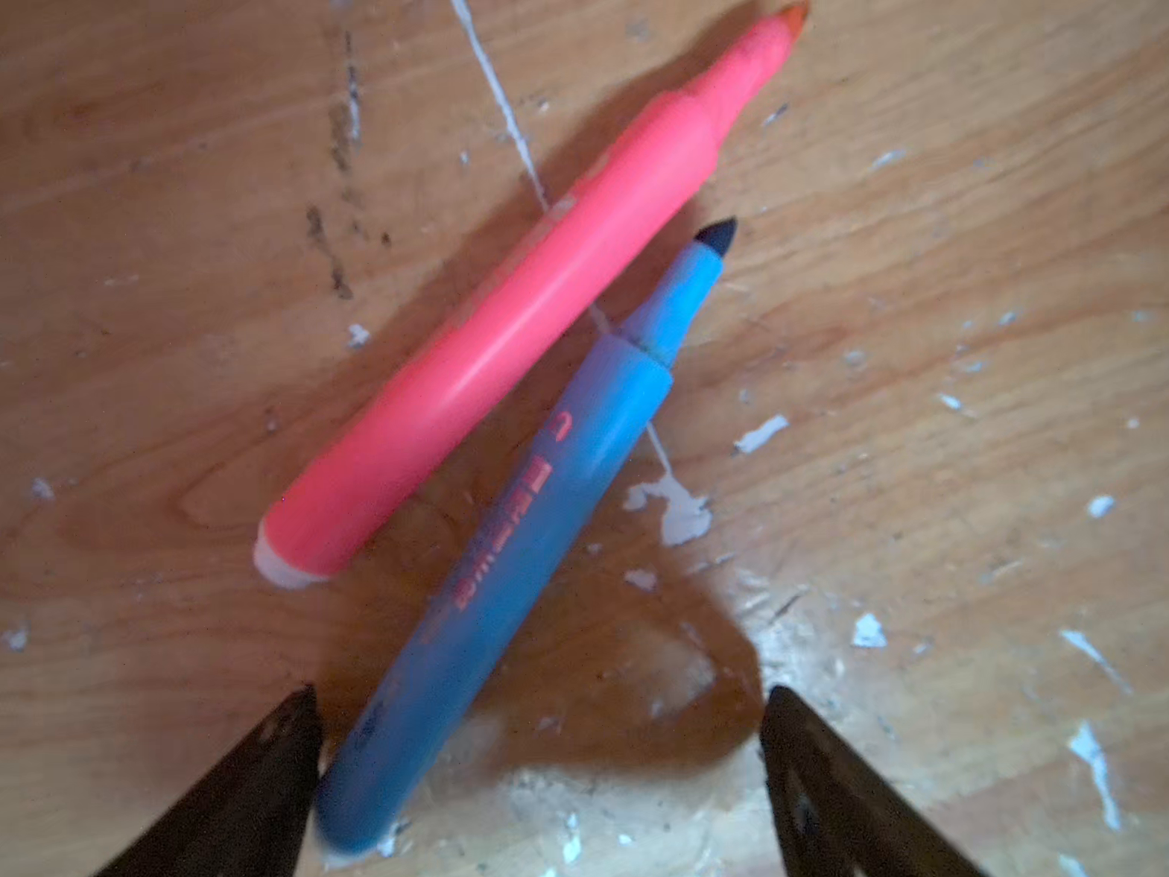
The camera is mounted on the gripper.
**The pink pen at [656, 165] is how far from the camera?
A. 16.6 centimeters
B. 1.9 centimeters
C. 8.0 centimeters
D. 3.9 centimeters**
C

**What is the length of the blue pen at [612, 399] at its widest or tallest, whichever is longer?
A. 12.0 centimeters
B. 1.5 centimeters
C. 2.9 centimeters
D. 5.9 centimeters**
A

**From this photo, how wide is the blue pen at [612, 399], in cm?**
1.4 centimeters.

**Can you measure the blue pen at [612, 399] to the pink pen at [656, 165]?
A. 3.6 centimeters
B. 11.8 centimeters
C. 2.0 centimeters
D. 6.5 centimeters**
A

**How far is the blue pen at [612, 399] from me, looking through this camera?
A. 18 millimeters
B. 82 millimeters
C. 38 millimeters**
B

